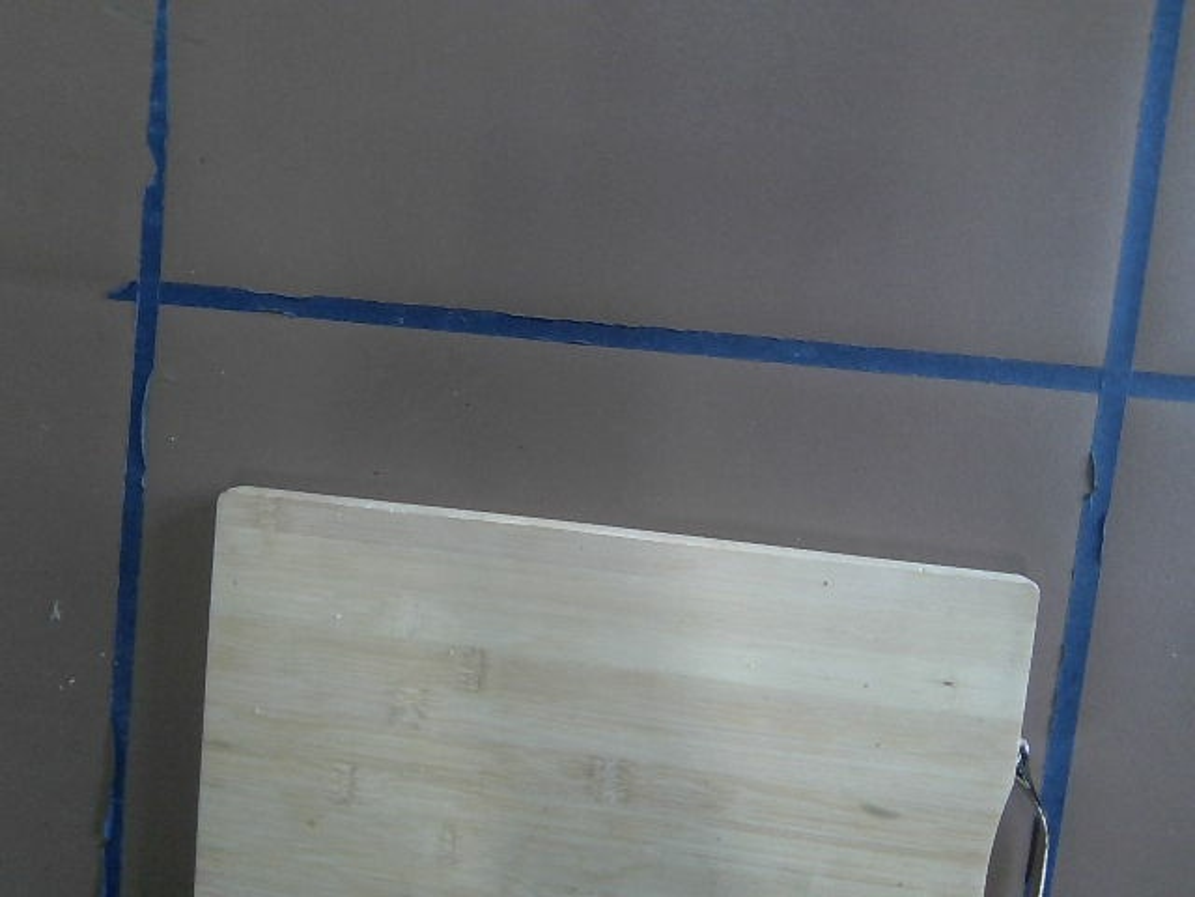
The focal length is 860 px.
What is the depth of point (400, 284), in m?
0.36
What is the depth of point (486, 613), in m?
0.35
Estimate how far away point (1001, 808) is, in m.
0.34
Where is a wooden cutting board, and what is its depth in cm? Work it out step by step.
Pixel: (462, 701)
Edges: (207, 690), (1016, 744)
Size in pixels = √((1016 - 207)² + (744 - 690)²) = 811 px
Real size ≈ 33.1 cm
Distance from the camera = focal length · real size / size in pixels = 860 · 33.1 / 811 = 35.1 cm
